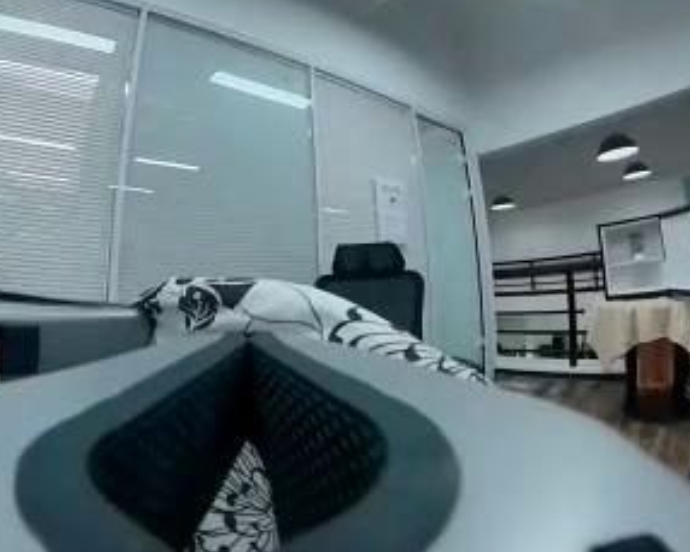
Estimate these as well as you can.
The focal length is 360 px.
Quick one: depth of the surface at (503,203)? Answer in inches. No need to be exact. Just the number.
218
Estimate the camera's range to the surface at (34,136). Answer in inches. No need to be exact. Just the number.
40
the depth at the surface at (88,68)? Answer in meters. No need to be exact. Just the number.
1.12
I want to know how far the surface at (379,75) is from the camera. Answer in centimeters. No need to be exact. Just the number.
257
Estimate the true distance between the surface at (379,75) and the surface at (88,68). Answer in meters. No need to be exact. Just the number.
2.13
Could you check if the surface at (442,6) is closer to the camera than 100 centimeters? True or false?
false
